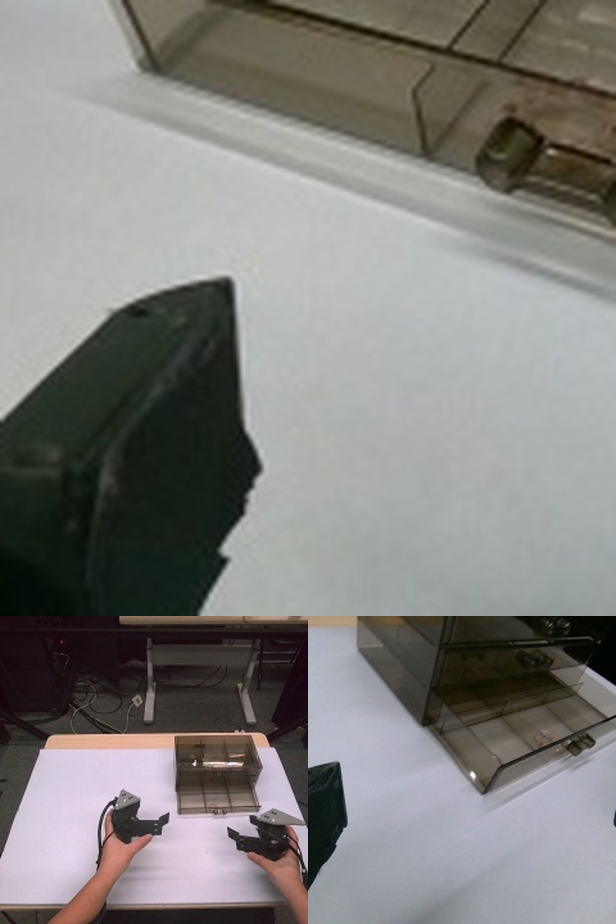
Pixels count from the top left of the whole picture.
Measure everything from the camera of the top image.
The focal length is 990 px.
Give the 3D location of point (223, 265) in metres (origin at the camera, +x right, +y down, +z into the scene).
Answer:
(-0.015, -0.008, 0.195)

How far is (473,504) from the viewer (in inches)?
5.94

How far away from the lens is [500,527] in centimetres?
14.7

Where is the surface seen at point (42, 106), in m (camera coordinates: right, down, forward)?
(-0.059, -0.046, 0.238)

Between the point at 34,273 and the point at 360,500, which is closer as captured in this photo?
the point at 360,500

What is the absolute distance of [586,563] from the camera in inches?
5.54

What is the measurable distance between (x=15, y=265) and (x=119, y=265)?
21 millimetres

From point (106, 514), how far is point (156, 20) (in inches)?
6.63

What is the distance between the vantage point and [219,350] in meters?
0.091

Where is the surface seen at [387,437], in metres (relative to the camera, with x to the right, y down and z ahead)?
(0.013, 0.021, 0.162)

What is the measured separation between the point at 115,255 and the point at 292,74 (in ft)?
0.166

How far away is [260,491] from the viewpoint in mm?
161

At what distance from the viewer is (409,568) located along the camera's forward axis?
147 mm

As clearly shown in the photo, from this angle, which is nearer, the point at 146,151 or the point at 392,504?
the point at 392,504

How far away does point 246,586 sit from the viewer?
152 millimetres

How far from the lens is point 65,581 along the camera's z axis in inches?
2.67

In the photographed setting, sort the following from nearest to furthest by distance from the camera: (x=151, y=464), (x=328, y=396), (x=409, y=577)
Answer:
(x=151, y=464)
(x=409, y=577)
(x=328, y=396)

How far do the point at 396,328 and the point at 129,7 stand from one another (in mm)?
98

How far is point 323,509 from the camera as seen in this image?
0.157 m

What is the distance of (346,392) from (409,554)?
3.2 cm

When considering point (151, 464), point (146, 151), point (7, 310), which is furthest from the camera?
point (146, 151)

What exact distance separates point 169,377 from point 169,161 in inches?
5.56

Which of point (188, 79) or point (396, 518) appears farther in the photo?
point (188, 79)
